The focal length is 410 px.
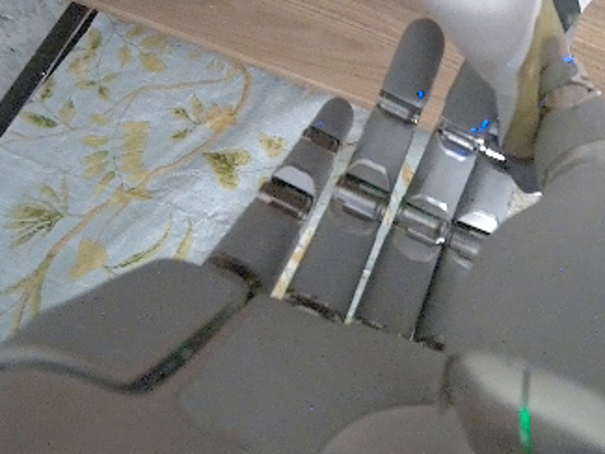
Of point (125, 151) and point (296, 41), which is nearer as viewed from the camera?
point (296, 41)

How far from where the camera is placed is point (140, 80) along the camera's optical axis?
0.598 m

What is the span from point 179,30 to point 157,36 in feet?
0.236

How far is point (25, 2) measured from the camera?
0.707 metres

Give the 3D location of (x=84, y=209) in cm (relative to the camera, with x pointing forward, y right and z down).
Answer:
(54.4, -22.9, -1.8)

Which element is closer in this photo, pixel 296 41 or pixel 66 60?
pixel 296 41

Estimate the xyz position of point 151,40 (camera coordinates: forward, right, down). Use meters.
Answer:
(0.616, -0.185, -0.227)

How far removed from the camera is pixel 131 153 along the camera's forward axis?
0.560 m

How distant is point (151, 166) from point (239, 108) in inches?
4.63

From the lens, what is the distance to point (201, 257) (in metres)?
0.485

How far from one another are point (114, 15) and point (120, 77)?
0.237ft

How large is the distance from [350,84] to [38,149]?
14.71 inches

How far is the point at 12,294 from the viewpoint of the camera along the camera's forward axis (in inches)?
20.48

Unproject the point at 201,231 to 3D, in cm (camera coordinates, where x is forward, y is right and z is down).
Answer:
(49.8, -10.1, 0.5)

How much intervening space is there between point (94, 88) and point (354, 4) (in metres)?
0.372

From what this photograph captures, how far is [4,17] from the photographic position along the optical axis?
694 millimetres

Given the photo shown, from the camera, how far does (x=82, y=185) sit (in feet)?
1.825

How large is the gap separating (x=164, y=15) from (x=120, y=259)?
268 mm

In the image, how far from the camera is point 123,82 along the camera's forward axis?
0.601 m

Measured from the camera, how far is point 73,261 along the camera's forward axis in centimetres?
52.0
